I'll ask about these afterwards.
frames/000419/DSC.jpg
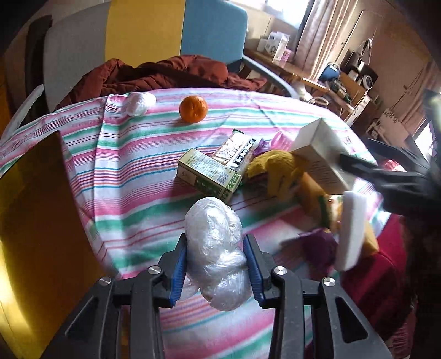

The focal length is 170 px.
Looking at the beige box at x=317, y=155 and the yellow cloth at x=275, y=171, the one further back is the yellow cloth.
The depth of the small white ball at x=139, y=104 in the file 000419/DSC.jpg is 0.237 m.
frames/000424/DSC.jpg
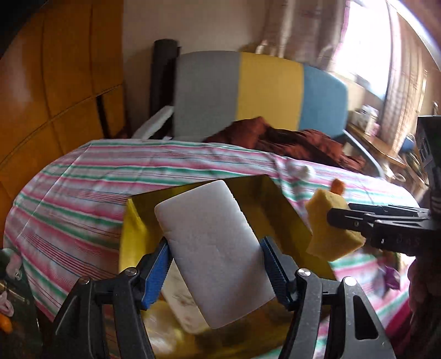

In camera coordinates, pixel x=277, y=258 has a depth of 0.087 m.
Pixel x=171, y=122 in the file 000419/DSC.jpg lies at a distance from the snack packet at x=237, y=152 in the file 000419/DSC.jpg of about 0.131 m.
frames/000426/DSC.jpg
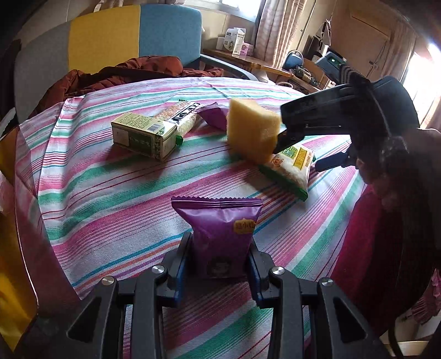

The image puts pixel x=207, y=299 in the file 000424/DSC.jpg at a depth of 0.093 m.
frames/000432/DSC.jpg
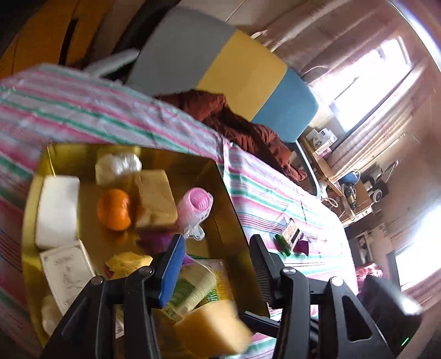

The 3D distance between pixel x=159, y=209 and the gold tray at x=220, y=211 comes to 0.113 m.
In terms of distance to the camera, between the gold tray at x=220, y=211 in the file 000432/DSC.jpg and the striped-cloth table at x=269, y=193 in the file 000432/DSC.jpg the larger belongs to the striped-cloth table.
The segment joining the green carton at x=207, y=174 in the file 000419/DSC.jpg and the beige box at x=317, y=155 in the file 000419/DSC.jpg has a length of 0.129 m.
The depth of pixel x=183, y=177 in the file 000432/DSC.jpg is 0.296 m.
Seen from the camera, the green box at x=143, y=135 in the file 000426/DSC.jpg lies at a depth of 0.152 m.
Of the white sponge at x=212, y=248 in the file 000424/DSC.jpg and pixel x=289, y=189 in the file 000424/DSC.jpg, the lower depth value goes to the white sponge at x=212, y=248 in the file 000424/DSC.jpg.
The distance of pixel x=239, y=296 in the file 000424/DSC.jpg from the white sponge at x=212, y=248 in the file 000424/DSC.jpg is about 0.037 m.
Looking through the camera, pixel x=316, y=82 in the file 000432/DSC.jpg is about 0.847 m away.
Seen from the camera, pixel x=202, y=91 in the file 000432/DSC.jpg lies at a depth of 0.513 m.
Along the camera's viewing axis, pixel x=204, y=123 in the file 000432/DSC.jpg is 0.521 m out.
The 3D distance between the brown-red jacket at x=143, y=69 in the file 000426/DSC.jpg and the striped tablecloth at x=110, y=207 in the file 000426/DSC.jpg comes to 0.494 m.
